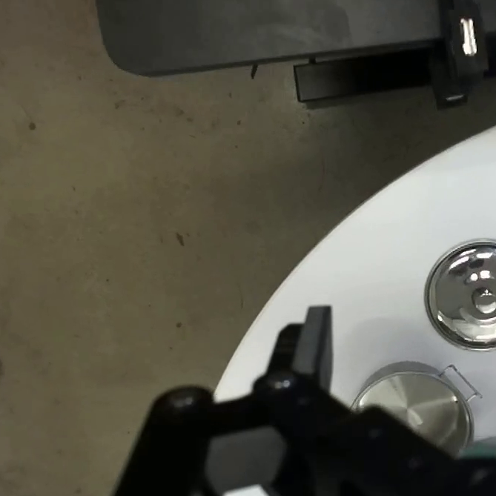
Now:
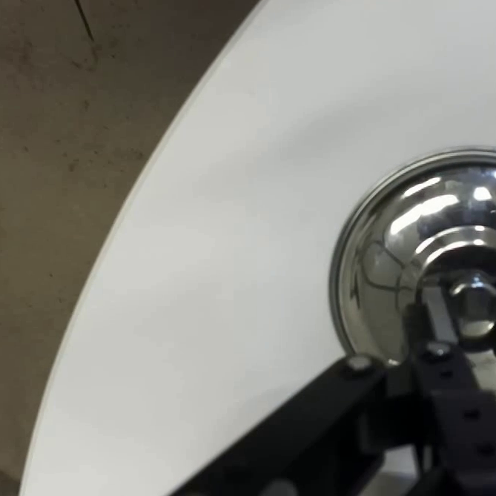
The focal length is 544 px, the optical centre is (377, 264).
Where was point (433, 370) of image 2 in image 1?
on the gripper
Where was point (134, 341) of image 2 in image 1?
[332, 286]
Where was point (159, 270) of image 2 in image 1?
[354, 258]
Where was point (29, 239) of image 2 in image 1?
[69, 157]
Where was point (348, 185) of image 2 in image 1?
[447, 244]
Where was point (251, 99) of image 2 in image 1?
[418, 200]
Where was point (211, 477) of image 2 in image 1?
on the gripper
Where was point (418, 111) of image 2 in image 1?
[483, 223]
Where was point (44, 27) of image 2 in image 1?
out of view
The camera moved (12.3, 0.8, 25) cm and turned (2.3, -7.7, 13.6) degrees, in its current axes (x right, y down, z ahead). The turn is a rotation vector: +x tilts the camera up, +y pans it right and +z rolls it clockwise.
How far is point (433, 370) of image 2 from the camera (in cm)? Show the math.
In image 1: it moves with the camera, so can't triangulate
Depth by eye ≈ 12.1 cm
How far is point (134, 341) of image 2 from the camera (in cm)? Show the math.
In image 1: (332, 286)
Lens distortion: small
Without the rotation = (332, 286) rotated by (-2.3, 7.7, -13.6) degrees = (414, 309)
Disparity in x = 414 - 134 = 280 px
Pixels from centre = 414 - 377 = 37 px
Depth = (focal length · move right - pixels from centre · move ahead) / disparity = (544 · 12.3 - 37 · 25) / 280 = (6691.2 - 925) / 280 = 5766.2 / 280 = 20.6 cm
